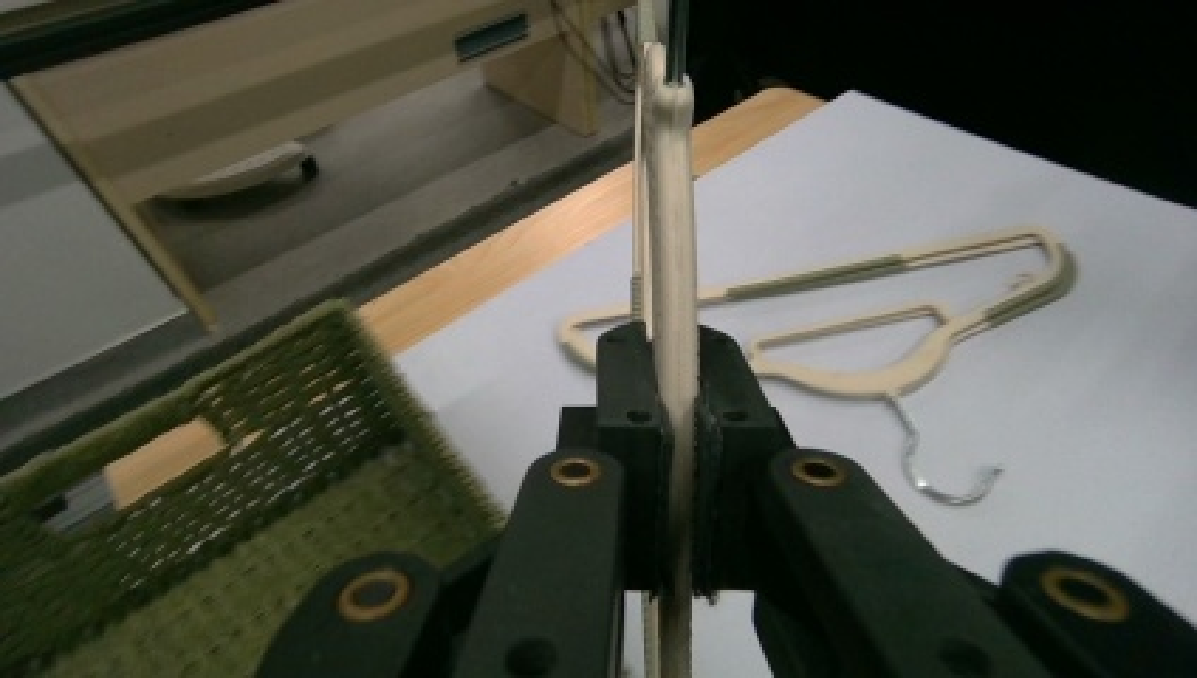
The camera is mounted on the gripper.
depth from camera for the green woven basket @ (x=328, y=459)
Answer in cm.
38.8 centimetres.
